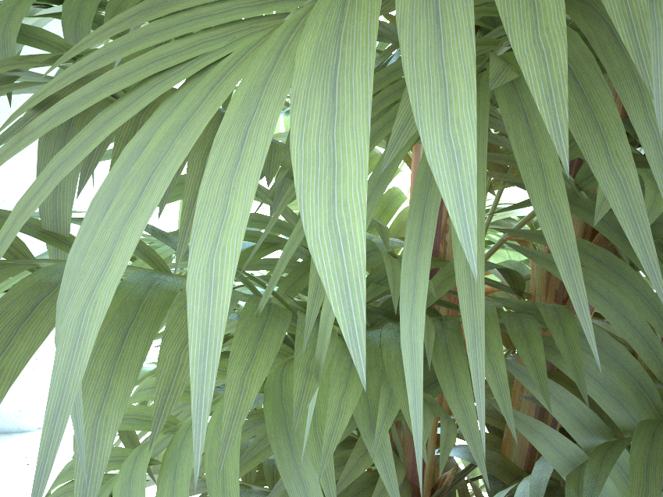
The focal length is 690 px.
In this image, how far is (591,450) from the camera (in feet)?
0.98

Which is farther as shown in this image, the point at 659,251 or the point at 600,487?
the point at 659,251

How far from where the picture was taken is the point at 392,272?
26 centimetres

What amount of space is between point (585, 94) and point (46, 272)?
159mm

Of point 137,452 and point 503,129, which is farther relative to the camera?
point 503,129

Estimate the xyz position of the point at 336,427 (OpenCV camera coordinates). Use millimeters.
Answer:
(2, 61, 234)

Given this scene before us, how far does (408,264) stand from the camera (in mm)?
204

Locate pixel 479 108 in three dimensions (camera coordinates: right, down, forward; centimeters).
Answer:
(4, -4, 21)

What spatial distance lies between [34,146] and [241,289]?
1031mm

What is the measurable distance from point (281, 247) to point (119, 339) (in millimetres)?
154

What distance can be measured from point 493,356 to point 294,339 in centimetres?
14

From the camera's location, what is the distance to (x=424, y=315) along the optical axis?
0.20 metres

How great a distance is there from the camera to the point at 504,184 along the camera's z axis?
17.2 inches

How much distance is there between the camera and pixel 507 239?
1.28ft

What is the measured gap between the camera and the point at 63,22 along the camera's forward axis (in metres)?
0.27

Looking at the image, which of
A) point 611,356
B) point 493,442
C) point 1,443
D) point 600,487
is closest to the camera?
point 600,487

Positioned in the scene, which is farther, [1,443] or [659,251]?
[1,443]

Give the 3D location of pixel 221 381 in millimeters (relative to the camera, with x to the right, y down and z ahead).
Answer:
(-66, 80, 419)

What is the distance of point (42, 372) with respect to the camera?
6.34 feet

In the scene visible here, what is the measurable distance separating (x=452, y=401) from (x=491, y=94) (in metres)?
0.12

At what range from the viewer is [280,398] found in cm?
27

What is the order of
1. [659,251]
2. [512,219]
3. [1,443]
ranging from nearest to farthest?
[659,251] → [512,219] → [1,443]

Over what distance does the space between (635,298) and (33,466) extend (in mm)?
1974
